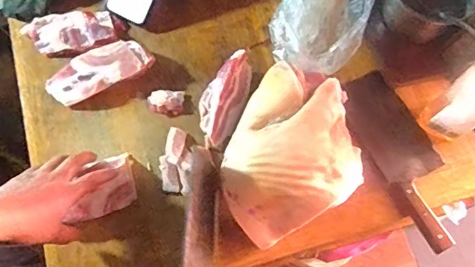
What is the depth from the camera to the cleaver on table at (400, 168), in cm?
72.8
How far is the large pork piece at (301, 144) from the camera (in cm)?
67.5
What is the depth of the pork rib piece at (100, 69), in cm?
75.0
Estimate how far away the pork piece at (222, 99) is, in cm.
73.5
